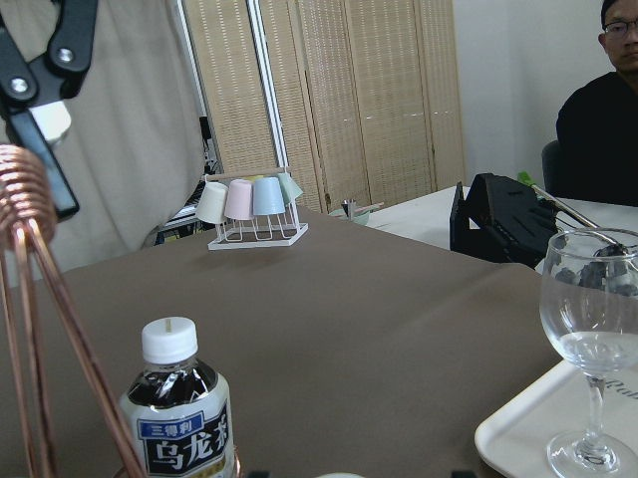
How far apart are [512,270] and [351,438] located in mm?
426

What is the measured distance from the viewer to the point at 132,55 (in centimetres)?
171.7

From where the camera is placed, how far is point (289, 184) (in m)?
1.130

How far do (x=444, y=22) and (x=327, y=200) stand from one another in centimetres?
120.7

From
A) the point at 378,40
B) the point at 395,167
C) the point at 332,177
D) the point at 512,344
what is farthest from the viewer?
the point at 395,167

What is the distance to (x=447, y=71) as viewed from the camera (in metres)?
2.442

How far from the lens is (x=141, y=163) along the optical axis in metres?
1.766

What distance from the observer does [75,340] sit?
0.168m

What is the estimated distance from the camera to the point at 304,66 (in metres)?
1.805

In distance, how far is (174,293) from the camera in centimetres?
92.0

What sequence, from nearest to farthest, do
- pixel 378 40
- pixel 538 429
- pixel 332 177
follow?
pixel 538 429 < pixel 332 177 < pixel 378 40

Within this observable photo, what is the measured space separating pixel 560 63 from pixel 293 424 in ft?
8.753

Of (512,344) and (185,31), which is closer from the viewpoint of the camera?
(512,344)

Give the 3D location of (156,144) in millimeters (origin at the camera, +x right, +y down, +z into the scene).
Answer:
(-638, -361, 1792)

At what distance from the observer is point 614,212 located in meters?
1.219

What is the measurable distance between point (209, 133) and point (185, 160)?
0.180 metres

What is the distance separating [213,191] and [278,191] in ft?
0.508

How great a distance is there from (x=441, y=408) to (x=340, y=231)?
2.234 feet

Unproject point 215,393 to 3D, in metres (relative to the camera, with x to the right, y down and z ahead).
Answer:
(-0.055, 0.083, 0.244)

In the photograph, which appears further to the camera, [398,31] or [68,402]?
[398,31]

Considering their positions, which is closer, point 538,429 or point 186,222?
point 538,429

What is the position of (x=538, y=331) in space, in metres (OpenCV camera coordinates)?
(0.277, 0.119, 0.583)

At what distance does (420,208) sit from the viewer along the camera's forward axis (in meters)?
1.556
